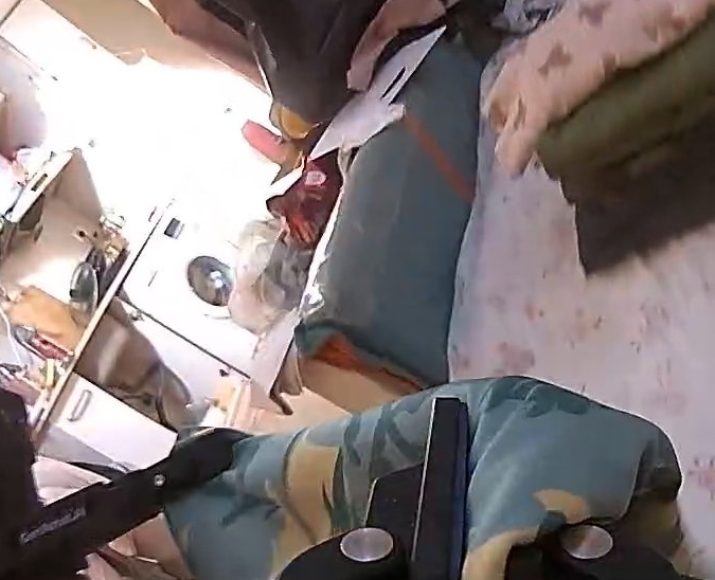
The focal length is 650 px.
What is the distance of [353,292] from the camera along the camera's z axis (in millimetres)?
755

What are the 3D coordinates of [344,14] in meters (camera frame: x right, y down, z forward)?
(-0.040, -0.548, 1.233)

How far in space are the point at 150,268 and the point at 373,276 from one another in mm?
2434

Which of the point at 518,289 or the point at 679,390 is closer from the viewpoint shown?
the point at 679,390

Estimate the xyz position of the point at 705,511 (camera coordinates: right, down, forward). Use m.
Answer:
(0.269, 0.183, 0.447)

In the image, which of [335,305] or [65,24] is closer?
[335,305]

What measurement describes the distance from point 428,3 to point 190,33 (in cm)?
52.6

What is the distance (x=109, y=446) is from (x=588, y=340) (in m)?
2.29

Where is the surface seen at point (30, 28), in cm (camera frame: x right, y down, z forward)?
(-170.1, -125.0, 280.9)

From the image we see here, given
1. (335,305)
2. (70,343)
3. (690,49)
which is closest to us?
(690,49)

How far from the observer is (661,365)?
57.3 centimetres

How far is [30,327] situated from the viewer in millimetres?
2772

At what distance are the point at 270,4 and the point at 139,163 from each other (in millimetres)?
2179

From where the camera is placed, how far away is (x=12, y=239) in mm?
2839

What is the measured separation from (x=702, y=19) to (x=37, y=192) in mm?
3017

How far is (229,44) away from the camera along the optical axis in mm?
1327

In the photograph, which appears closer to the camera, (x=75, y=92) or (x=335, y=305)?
(x=335, y=305)

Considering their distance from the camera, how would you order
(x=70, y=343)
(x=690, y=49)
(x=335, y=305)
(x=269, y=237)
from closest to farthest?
(x=690, y=49), (x=335, y=305), (x=269, y=237), (x=70, y=343)

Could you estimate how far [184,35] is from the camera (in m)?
1.34

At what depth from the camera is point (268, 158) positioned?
1.51m

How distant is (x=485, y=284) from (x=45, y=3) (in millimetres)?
3022

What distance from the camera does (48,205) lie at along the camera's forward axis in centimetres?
308.4

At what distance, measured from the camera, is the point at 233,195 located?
324.3 centimetres
